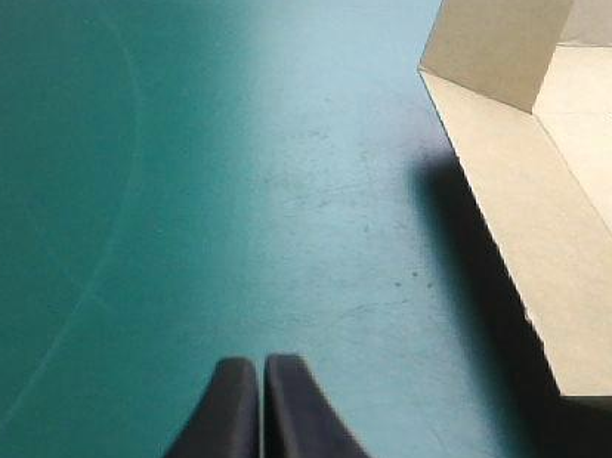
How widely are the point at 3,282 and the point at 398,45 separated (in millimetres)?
378

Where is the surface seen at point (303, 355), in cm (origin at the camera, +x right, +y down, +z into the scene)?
(-0.1, 6.0, 34.8)

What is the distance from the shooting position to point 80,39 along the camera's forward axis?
1.898ft

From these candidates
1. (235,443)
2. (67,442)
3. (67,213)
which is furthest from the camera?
(67,213)

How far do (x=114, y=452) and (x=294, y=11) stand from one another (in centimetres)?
45.7

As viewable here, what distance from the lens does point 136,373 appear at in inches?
13.02

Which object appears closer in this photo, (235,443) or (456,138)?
(235,443)

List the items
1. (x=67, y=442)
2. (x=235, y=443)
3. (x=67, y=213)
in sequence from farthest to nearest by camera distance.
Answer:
(x=67, y=213) > (x=67, y=442) > (x=235, y=443)

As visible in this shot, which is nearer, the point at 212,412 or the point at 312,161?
the point at 212,412

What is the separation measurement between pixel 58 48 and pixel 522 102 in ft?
1.15

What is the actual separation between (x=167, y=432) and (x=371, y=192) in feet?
0.67

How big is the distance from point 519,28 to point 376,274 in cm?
21.3

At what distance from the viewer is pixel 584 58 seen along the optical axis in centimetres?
58.8

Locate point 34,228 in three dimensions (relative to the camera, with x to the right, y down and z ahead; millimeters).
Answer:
(-151, 0, 400)

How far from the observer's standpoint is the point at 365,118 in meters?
0.52

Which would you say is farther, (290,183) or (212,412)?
(290,183)

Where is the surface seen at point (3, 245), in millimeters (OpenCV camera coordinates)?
(-163, 9, 386)

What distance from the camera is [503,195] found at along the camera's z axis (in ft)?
1.32

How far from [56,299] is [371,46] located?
35.4 cm

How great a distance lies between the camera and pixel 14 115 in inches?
19.04

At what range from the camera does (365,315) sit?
0.37 meters

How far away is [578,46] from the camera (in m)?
0.60

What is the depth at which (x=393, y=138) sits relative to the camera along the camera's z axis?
498 millimetres
